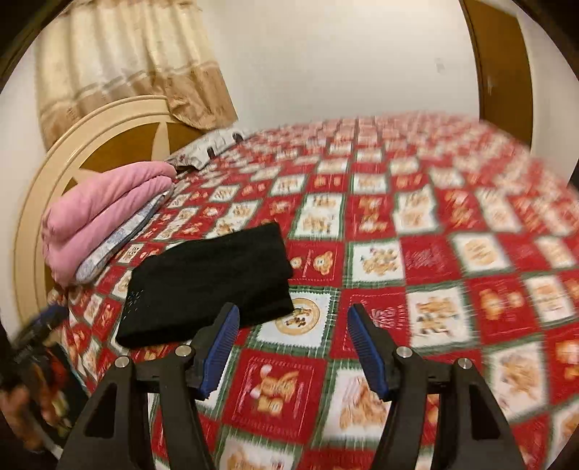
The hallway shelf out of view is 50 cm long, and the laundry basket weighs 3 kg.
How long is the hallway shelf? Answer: The hallway shelf is 50 cm long.
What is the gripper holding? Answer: The gripper isn't holding anything.
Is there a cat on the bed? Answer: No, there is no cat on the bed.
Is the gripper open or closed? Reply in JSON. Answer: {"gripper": "open"}
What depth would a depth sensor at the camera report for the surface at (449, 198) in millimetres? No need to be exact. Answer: 344 mm
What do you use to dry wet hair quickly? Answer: A hair dryer
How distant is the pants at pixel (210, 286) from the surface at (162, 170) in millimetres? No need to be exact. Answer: 656 mm
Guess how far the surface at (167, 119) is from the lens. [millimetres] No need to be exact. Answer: 1020 mm
